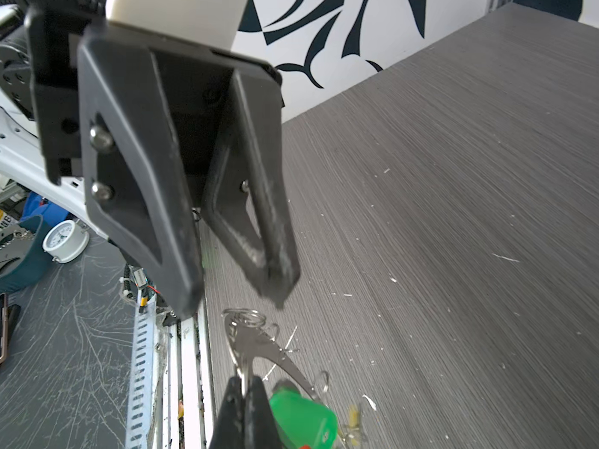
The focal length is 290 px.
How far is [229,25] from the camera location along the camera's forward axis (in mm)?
116

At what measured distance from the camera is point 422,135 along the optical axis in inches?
20.10

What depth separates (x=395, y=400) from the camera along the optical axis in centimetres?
31.4

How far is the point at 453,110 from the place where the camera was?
1.722ft

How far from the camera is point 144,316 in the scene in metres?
0.431

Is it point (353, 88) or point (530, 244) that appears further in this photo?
point (353, 88)

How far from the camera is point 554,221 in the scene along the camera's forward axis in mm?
385

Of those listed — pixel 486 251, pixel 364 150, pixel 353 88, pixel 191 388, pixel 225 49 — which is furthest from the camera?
pixel 353 88

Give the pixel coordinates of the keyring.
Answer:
(290, 369)

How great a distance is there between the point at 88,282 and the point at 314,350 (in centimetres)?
46.3

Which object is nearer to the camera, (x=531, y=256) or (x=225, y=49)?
(x=225, y=49)

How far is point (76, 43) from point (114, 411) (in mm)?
445

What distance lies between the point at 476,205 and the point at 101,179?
0.435 metres

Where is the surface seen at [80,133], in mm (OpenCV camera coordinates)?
(-79, -31, 91)

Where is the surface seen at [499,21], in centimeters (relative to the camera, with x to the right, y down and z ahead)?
(36.5, -35.8, 62.8)

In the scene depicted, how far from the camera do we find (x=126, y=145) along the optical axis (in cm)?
7.9

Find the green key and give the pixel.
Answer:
[304,416]

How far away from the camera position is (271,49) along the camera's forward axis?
1.970 ft

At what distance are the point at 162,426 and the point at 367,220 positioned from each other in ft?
1.243
